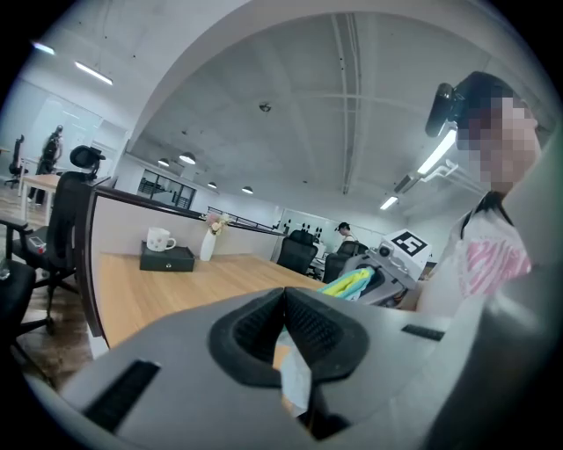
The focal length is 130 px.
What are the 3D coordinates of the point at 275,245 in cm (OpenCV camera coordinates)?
(-8.9, 33.0, 183.9)

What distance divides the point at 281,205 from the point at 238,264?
4532 mm

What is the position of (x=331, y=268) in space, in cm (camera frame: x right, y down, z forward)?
(50.1, 47.3, 126.1)

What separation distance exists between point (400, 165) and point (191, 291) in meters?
4.12

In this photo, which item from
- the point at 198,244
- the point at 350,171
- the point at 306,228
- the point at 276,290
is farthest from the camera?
the point at 306,228

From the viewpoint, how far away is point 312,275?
2.08 m

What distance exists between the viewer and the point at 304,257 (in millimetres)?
1747

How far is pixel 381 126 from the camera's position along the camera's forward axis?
5.862 ft

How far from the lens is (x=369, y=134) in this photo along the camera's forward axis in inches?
82.03

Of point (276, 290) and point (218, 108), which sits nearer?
point (276, 290)

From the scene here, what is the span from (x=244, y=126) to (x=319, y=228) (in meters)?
4.12

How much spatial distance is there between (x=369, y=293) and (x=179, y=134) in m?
5.76

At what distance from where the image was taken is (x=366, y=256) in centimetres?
21.4

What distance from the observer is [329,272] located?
1269 mm

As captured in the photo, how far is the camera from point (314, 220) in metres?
4.96

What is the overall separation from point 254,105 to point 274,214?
3793 mm

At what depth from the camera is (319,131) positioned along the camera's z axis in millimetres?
2596

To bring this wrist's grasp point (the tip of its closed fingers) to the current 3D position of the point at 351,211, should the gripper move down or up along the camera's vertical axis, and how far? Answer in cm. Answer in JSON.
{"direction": "up", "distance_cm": 47.1}

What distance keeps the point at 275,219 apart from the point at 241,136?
10.510ft

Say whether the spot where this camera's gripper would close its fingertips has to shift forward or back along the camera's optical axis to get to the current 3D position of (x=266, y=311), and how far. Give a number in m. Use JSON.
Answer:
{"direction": "back", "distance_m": 0.029}

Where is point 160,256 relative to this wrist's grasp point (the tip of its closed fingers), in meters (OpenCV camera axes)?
(-0.513, 0.088, 0.315)

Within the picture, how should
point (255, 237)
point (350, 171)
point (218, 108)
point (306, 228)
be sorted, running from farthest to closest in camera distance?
1. point (306, 228)
2. point (350, 171)
3. point (218, 108)
4. point (255, 237)

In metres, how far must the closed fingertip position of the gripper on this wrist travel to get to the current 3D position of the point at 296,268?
1.74

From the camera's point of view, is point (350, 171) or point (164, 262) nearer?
point (164, 262)

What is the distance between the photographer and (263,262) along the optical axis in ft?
3.82

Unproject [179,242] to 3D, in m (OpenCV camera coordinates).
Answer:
(-0.569, 0.111, 0.625)

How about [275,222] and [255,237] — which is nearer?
[255,237]
